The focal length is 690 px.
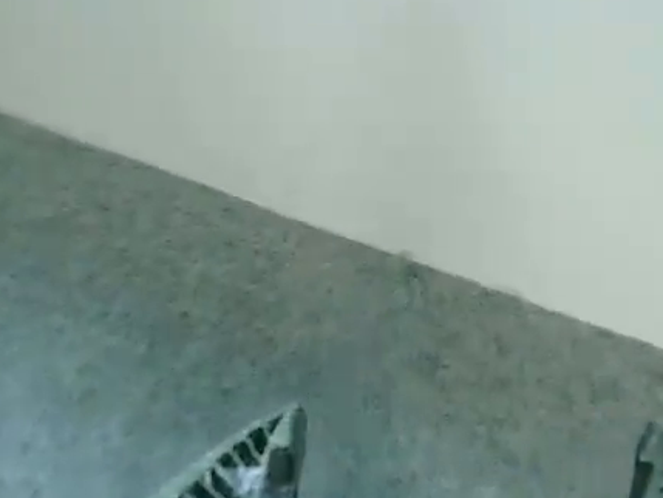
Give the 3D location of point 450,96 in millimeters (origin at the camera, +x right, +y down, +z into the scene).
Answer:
(53, -68, 314)

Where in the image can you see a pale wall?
[481,81]

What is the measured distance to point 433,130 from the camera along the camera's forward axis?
13.08 inches

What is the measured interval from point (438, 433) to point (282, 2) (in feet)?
0.696

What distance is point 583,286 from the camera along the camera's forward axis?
0.346 m

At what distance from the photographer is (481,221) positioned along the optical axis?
35.4 centimetres

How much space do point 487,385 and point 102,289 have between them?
0.219 m

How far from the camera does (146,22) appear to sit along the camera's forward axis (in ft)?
1.269

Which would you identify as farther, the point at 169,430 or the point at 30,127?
the point at 30,127

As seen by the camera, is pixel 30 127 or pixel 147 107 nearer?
pixel 147 107

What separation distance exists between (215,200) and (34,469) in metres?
0.189

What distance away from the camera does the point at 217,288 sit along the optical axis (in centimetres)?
39.3

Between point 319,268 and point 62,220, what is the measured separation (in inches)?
6.49

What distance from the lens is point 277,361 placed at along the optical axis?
357 mm

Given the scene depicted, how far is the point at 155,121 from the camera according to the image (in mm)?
441

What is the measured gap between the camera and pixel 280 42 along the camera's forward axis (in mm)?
347

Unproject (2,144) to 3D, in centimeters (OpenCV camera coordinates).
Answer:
(-22.3, -7.0, 49.7)

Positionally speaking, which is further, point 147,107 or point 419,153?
point 147,107
